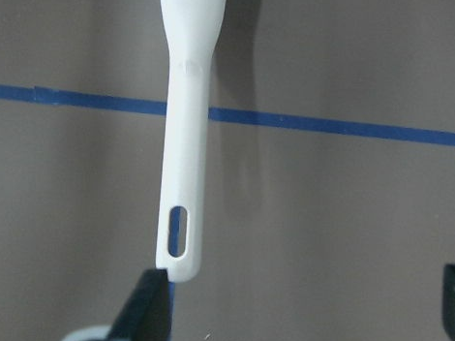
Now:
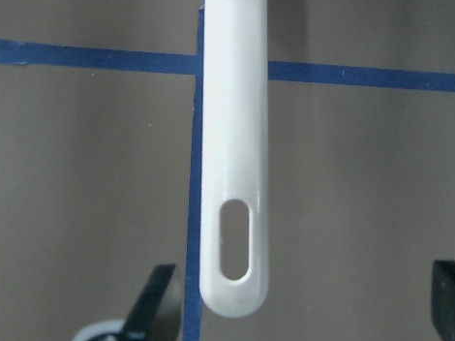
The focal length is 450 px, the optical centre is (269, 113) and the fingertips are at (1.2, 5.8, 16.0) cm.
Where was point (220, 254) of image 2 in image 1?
[168, 240]
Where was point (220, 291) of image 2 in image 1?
[167, 264]
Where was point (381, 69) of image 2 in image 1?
[311, 118]
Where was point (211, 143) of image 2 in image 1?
[167, 169]
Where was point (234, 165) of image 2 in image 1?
[180, 183]
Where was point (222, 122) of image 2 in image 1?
[173, 156]
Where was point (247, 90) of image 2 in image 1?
[190, 137]
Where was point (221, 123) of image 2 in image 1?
[173, 157]
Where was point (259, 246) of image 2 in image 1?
[194, 237]
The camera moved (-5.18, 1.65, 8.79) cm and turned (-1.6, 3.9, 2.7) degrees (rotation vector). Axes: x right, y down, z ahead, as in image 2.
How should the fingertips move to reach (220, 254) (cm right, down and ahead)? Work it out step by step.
Same point in image 1: (168, 240)
Lens distortion: small
Without the rotation = (168, 240) rotated by (1.6, -3.9, -2.7) degrees = (142, 234)
Shift in x = 142 - 220 = -78 px
Pixels from centre = 142 - 269 = -127 px
Depth = (focal length · move right - pixels from centre · move ahead) / shift = (450 · (-5.18) - (-127) · 8.79) / (-78) = (-2331 - (-1116.33)) / (-78) = -1214.67 / (-78) = 15.6 cm
Right of the camera = (x - centre x) · depth / focal length = (220 - 269) · 15.6 / 450 = -1.7 cm
Down from the camera = (y - centre y) · depth / focal length = (254 - 113) · 15.6 / 450 = 4.9 cm
Offset = (right, down, depth) - fingertips = (-1.7, 4.9, 15.6) - (1.2, 5.8, 16.0) = (-2.9, -0.9, -0.4) cm
If I closed now, would that point be between the fingertips? maybe
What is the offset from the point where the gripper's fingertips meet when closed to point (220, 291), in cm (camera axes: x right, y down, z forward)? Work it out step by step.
Same point in image 1: (167, 264)
Lens distortion: small
Without the rotation = (167, 264) rotated by (1.6, -3.9, -2.7) degrees = (142, 258)
Shift in x = 142 - 220 = -78 px
Pixels from centre = 142 - 269 = -127 px
Depth = (focal length · move right - pixels from centre · move ahead) / shift = (450 · (-5.18) - (-127) · 8.79) / (-78) = (-2331 - (-1116.33)) / (-78) = -1214.67 / (-78) = 15.6 cm
Right of the camera = (x - centre x) · depth / focal length = (220 - 269) · 15.6 / 450 = -1.7 cm
Down from the camera = (y - centre y) · depth / focal length = (291 - 113) · 15.6 / 450 = 6.2 cm
Offset = (right, down, depth) - fingertips = (-1.7, 6.2, 15.6) - (1.2, 5.8, 16.0) = (-2.9, 0.4, -0.4) cm
If I closed now, would that point be between the fingertips? maybe
